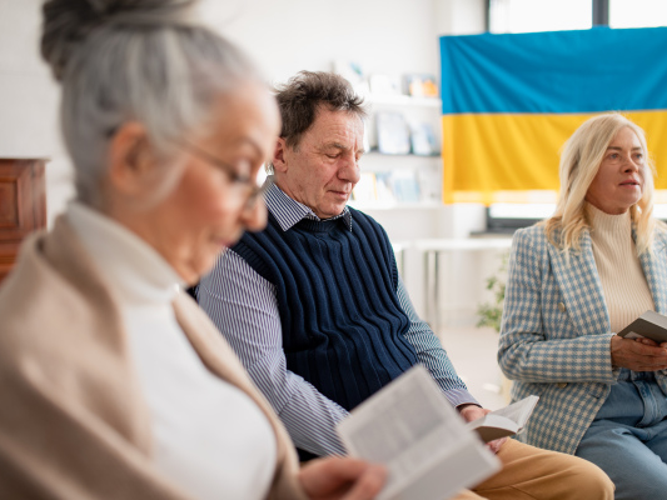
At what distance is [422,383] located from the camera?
0.82 meters

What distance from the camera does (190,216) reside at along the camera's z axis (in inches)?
27.7

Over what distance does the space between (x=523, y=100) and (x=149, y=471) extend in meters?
4.30

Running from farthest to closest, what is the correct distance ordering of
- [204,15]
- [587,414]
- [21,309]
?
[587,414] → [204,15] → [21,309]

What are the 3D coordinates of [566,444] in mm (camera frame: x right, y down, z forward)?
(625, 523, 1705)

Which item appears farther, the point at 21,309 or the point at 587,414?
the point at 587,414

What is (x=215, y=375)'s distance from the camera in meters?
0.86

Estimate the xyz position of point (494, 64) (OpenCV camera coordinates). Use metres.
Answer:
(1.09, -1.25, 4.30)

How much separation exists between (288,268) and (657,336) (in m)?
0.96

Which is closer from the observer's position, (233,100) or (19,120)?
(233,100)

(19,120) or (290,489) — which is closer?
(290,489)

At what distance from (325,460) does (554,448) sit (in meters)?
1.07

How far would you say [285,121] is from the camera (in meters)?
1.74

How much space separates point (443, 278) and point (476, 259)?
364 mm

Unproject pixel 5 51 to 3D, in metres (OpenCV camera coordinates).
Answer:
(-2.19, -1.33, 4.34)

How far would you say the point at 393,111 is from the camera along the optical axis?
18.6ft

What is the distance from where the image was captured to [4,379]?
59 centimetres

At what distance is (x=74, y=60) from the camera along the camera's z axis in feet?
2.32

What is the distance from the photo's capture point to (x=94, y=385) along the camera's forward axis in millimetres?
628

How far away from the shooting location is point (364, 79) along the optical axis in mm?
5554

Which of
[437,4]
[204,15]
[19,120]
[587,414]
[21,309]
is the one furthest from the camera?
[437,4]

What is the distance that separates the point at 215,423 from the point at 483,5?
5.89 metres

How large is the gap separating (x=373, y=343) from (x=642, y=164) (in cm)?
114
